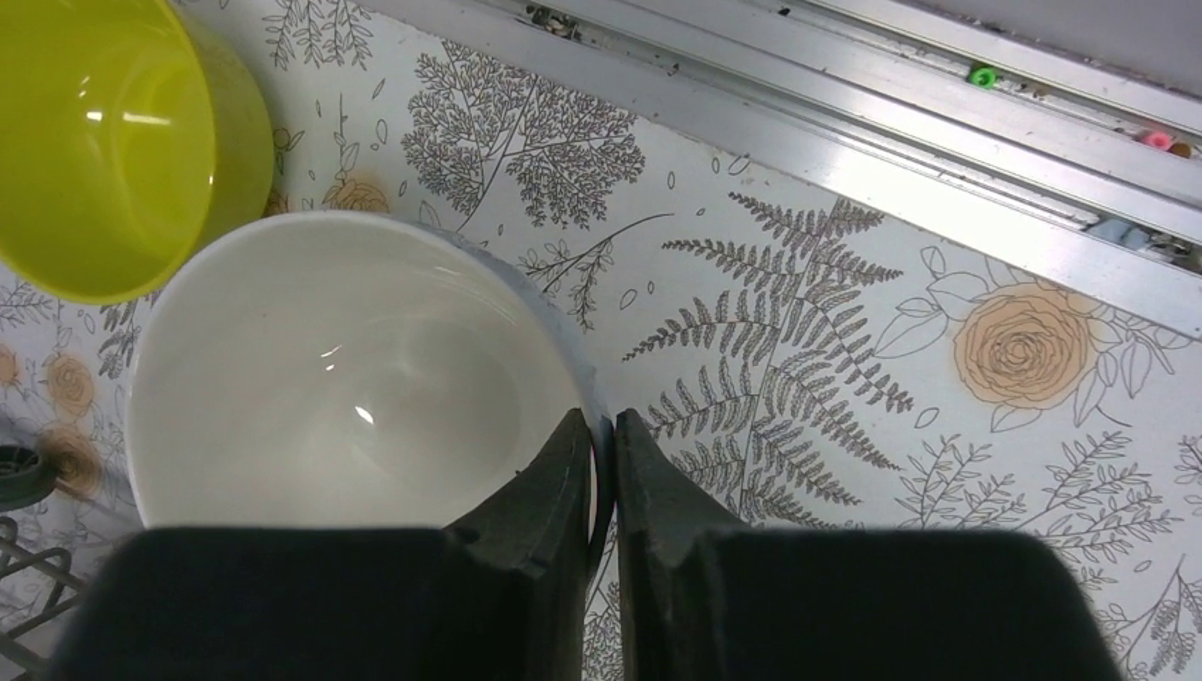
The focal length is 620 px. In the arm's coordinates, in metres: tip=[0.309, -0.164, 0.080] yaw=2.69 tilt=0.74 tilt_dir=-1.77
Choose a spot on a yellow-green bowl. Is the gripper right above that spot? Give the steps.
Yellow-green bowl: pixel (114, 141)
Going straight down, the gripper lands at: (652, 364)
Gap right in the picture ≈ -0.214 m
Gap up in the picture ≈ 0.085 m
Picture right, in the arm's axes = (cos(yaw), sin(yaw)) = (cos(2.69), sin(2.69)) = (-0.900, 0.436)
Picture up, in the arm's axes = (-sin(yaw), cos(yaw)) = (-0.436, -0.900)
Move = gap right × picture right + gap up × picture up = -0.214 × (-0.900, 0.436) + 0.085 × (-0.436, -0.900) = (0.156, -0.170) m
Goal = tip + move = (0.309, -0.164) + (0.156, -0.170) = (0.465, -0.334) m
Distance to move = √(0.156² + (-0.170)²) = 0.231 m
Lined up (within 0.02 m)? 0.231 ≥ 0.02, so no
